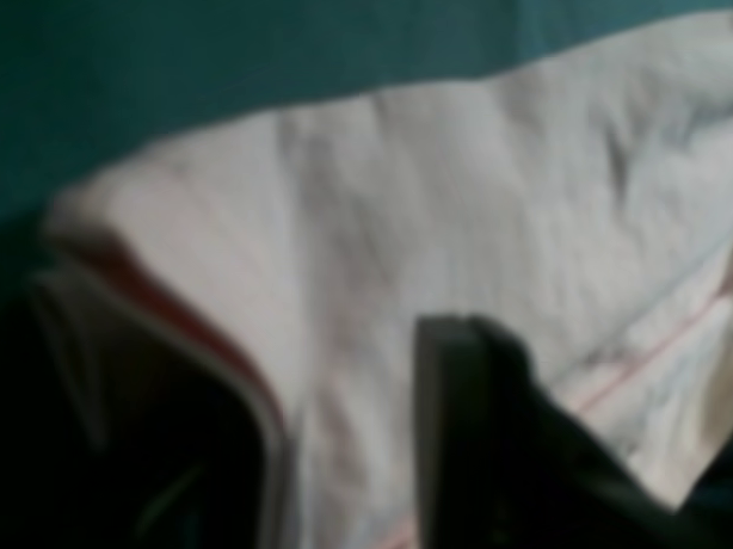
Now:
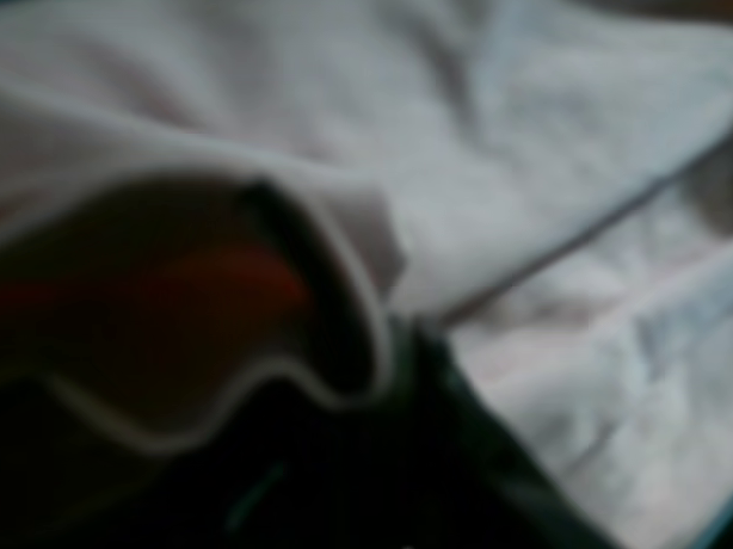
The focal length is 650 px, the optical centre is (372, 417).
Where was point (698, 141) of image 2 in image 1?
[724, 236]
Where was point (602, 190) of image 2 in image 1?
[673, 268]
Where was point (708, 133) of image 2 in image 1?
[729, 230]
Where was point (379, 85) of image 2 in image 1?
[585, 172]
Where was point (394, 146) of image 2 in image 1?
[584, 221]
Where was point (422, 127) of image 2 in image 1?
[599, 208]
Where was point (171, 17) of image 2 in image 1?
[498, 104]
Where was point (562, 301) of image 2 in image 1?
[629, 346]
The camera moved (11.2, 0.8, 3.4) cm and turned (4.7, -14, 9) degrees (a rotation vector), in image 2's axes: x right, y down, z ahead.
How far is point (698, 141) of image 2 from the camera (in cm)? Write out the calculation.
Same point in image 1: (724, 236)
Lens distortion: small
With the camera's turn undone = (724, 236) rotated by (-4.7, 14, -9) degrees = (915, 191)
Parallax in x = 915 - 698 = 217 px
Pixels from centre = 915 - 372 = 543 px
Depth = (focal length * move right - pixels from centre * move ahead) / parallax = (650 * 11.2 - 543 * 3.4) / 217 = (7280 - 1846.2) / 217 = 5433.8 / 217 = 25.0 cm
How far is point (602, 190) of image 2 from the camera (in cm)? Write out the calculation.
Same point in image 1: (673, 268)
Lens distortion: small
With the camera's turn undone = (673, 268) rotated by (-4.7, 14, -9) degrees = (857, 240)
Parallax in x = 857 - 602 = 255 px
Pixels from centre = 857 - 372 = 485 px
Depth = (focal length * move right - pixels from centre * move ahead) / parallax = (650 * 11.2 - 485 * 3.4) / 255 = (7280 - 1649) / 255 = 5631 / 255 = 22.1 cm
